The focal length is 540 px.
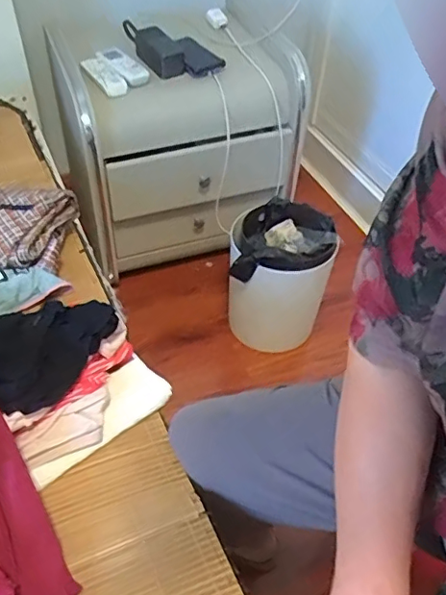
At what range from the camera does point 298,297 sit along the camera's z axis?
1.16 meters

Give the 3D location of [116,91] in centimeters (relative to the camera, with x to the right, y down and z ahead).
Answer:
(-21.5, -40.8, 111.2)

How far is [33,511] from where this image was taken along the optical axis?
0.52 m

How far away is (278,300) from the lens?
115.6cm

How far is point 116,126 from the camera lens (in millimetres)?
1094

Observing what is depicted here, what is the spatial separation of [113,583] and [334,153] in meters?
1.28

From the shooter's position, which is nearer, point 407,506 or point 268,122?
point 407,506

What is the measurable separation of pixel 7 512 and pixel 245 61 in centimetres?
104.7

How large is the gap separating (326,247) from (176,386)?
0.43 m

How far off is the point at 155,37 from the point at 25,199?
23.17 inches

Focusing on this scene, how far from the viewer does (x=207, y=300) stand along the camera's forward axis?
4.427ft

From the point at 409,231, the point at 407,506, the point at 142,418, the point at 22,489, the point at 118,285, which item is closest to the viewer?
the point at 409,231

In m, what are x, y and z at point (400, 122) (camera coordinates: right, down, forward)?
(0.458, -0.452, 1.530)

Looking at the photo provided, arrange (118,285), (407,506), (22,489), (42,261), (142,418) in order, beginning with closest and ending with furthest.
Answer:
(407,506) → (22,489) → (142,418) → (42,261) → (118,285)

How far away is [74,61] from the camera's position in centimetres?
141.3

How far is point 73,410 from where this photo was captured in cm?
58.5

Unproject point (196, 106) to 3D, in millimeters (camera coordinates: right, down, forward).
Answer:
(-59, -392, 1168)

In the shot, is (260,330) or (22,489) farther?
(260,330)

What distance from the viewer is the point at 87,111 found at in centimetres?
108.3

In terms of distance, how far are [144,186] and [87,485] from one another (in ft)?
2.38

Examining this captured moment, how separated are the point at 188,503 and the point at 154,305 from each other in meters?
0.78

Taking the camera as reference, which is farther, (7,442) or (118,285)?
(118,285)

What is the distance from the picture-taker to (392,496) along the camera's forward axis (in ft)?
1.30
